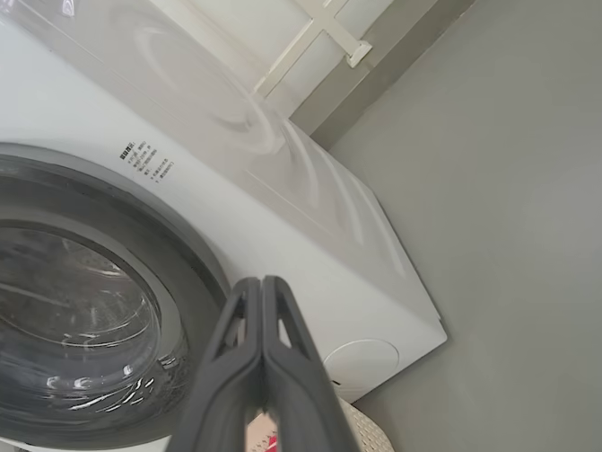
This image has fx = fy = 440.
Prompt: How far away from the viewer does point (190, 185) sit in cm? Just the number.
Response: 43.1

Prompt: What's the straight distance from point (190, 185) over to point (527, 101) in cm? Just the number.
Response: 64.3

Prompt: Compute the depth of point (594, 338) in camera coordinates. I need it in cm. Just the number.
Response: 50.6

